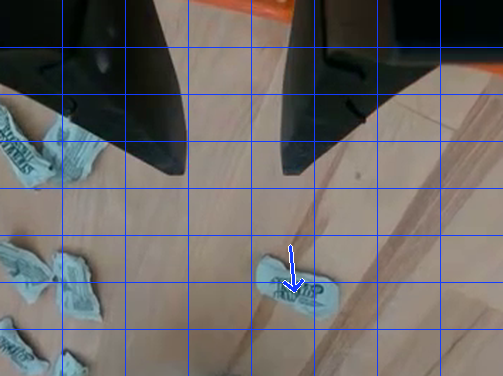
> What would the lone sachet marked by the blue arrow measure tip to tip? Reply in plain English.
The overall length of the lone sachet marked by the blue arrow works out to 54 mm.
